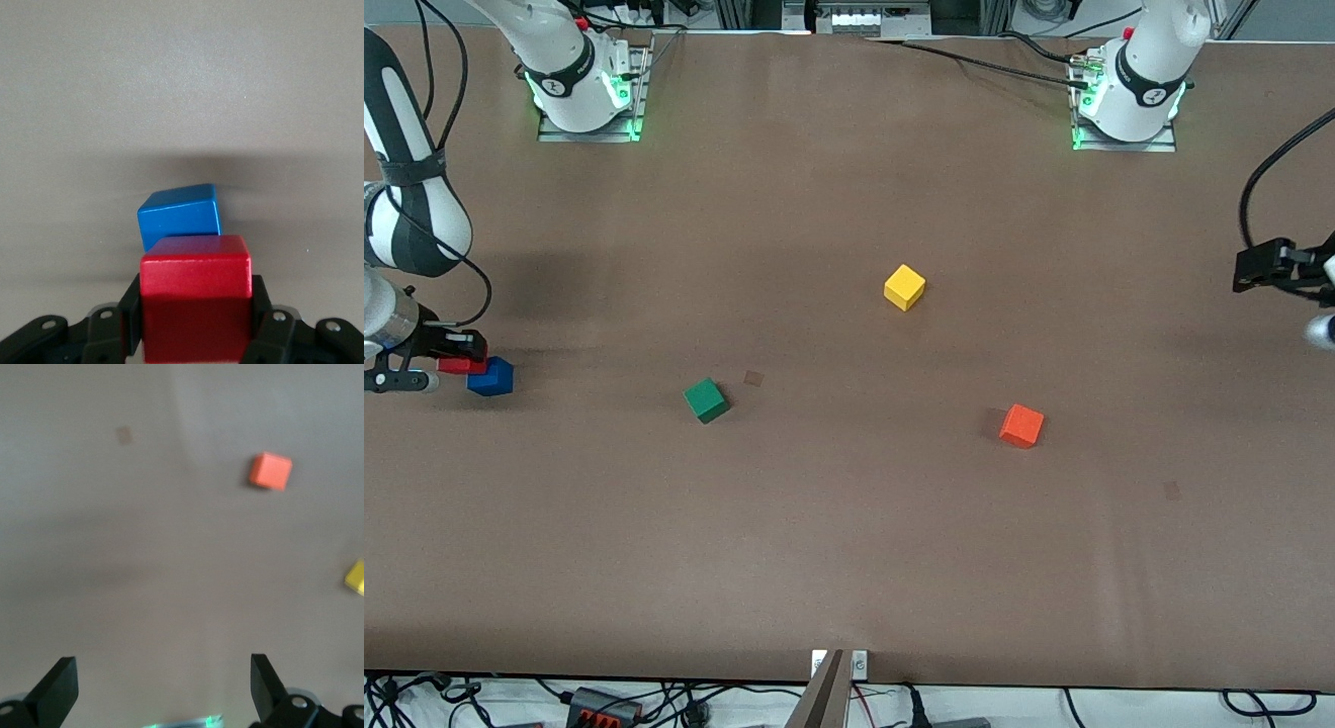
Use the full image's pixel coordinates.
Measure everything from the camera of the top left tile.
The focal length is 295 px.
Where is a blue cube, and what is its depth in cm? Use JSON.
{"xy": [179, 217], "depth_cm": 18.2}
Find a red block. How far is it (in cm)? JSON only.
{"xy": [196, 296], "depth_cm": 13.5}
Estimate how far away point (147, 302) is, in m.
0.133
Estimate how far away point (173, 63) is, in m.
0.209
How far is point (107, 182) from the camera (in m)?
0.224
